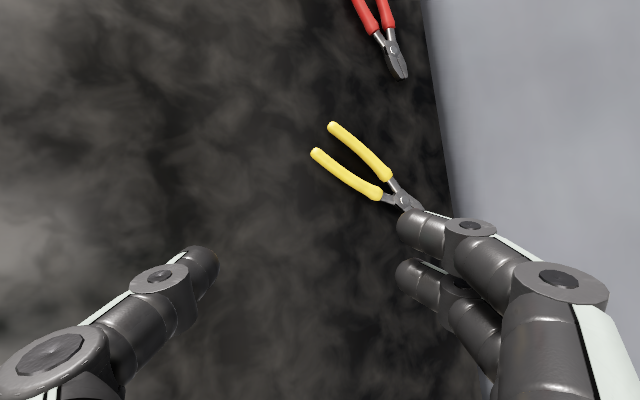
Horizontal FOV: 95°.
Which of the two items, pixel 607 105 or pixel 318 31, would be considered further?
pixel 318 31

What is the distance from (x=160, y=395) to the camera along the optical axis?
25.8 centimetres

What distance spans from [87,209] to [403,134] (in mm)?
362

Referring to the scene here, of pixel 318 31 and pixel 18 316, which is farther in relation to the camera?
pixel 318 31

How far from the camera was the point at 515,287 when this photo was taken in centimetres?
7.0

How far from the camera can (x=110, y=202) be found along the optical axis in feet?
0.850

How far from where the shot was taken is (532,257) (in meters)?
0.079

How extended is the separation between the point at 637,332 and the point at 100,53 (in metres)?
0.553

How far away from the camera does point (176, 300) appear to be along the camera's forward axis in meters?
0.096

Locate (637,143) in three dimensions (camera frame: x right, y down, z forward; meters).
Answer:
(0.280, -0.050, 0.260)

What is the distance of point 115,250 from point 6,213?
0.261 feet

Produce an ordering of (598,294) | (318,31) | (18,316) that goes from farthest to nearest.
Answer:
(318,31) > (18,316) > (598,294)

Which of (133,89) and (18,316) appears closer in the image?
(18,316)

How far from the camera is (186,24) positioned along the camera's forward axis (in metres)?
0.304

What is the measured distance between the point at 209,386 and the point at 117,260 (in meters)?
0.142

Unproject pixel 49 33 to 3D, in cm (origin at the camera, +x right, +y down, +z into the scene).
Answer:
(-23.4, -14.4, 25.5)

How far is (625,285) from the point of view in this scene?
0.275m

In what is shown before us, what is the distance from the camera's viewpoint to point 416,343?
373mm

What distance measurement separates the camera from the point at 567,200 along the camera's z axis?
0.311 metres

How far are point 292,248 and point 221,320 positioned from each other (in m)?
0.098

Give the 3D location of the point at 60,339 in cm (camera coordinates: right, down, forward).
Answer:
(-6.3, 3.4, 7.1)

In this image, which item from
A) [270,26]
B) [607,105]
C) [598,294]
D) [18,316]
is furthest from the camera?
[270,26]

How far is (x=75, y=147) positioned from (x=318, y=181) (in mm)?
228
